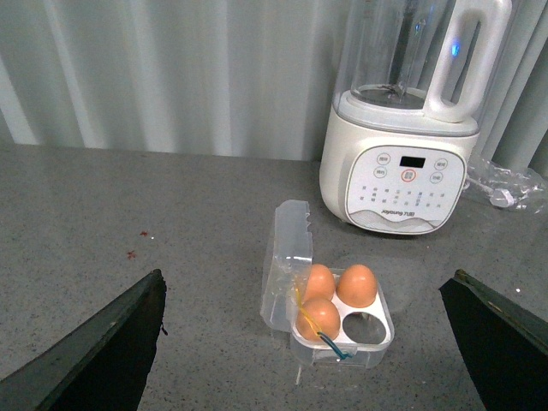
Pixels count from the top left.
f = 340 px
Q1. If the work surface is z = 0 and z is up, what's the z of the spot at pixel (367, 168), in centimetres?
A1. 11.7 cm.

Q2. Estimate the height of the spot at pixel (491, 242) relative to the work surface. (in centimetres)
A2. 0.0 cm.

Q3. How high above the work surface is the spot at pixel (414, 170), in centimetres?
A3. 12.1 cm.

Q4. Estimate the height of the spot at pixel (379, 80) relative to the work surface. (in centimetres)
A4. 20.2 cm.

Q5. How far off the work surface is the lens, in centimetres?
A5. 28.7 cm.

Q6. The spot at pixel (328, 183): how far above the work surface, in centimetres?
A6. 6.9 cm.

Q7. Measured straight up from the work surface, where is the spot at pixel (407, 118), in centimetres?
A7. 17.5 cm.

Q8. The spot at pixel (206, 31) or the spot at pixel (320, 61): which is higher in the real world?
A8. The spot at pixel (206, 31).

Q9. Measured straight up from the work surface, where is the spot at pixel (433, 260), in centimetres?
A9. 0.0 cm.

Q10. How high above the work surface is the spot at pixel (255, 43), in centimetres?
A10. 23.2 cm.

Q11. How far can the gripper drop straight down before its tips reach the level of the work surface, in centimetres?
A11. 21.8 cm.

